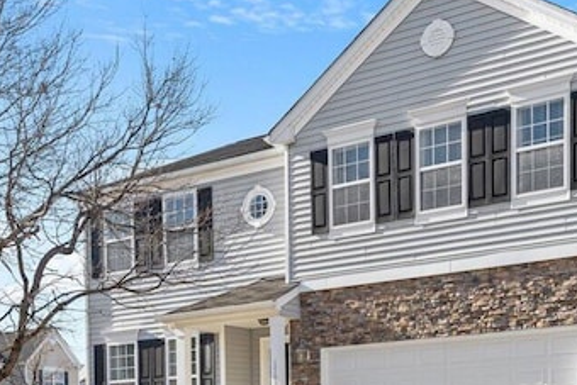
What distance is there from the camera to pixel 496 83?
14.1 metres

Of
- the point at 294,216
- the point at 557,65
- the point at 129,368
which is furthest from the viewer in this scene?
the point at 129,368

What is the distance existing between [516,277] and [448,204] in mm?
1820

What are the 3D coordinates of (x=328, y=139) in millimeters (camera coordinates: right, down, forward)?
(774, -1005, 16021)

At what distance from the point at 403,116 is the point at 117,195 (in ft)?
17.4

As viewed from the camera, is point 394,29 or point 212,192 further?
point 212,192

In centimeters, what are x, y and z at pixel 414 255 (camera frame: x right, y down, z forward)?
(226, 112, 1464)

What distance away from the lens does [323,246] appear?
1582 centimetres

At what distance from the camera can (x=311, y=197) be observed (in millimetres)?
16150

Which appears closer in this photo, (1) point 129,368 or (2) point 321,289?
(2) point 321,289

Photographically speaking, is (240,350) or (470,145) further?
(240,350)

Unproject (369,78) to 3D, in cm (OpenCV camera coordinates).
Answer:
(153, -214, 1573)

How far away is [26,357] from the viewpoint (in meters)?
43.0

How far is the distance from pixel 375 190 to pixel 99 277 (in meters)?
7.51

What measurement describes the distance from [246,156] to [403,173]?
4.00 m

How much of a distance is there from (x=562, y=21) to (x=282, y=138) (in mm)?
5811

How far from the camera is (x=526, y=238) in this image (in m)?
13.4

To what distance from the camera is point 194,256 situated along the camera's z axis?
18.5 m

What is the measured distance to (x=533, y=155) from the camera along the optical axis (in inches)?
535

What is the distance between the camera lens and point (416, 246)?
14.6 metres

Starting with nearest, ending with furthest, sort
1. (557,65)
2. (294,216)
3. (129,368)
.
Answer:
(557,65) < (294,216) < (129,368)

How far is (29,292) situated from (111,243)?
22.0 ft

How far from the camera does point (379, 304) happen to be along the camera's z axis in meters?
14.9
